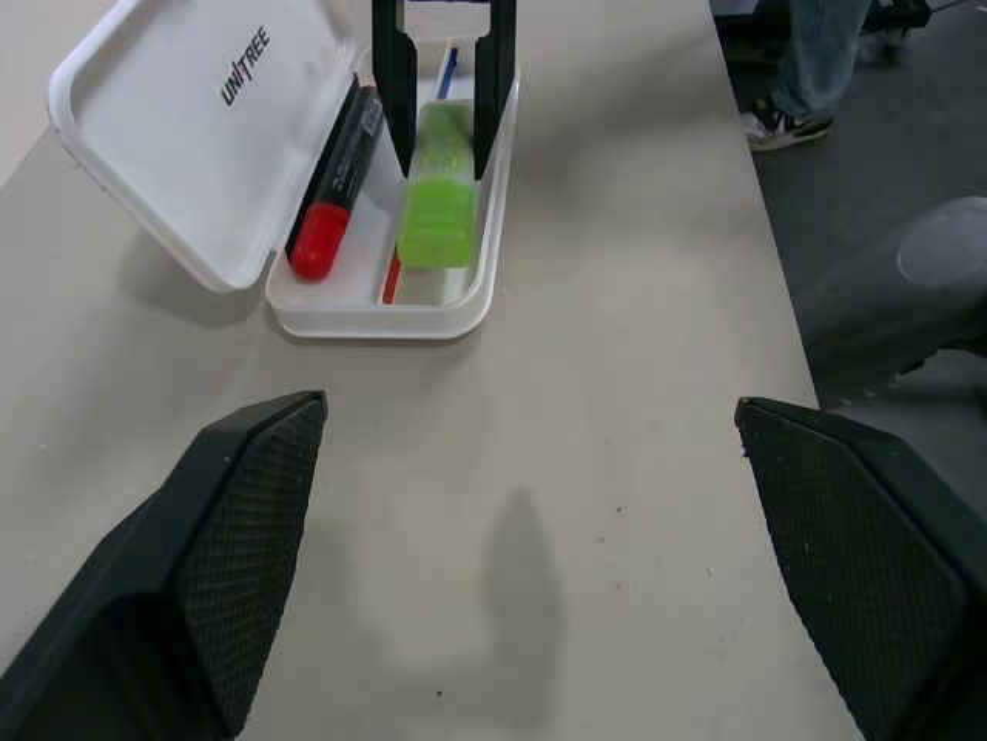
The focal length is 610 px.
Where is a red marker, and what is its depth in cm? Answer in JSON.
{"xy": [327, 216], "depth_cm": 22.8}
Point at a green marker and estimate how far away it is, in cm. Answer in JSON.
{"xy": [440, 207], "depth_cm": 20.5}
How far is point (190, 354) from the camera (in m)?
0.232
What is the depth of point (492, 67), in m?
0.203
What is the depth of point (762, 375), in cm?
19.4
